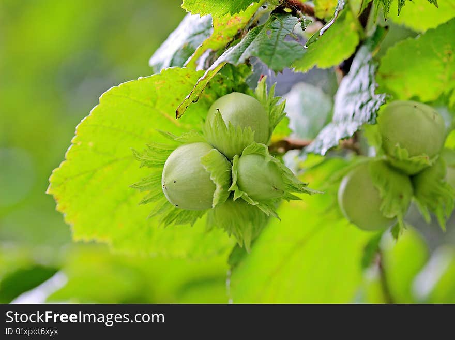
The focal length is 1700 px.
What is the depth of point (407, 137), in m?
0.505
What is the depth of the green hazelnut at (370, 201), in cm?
51.4
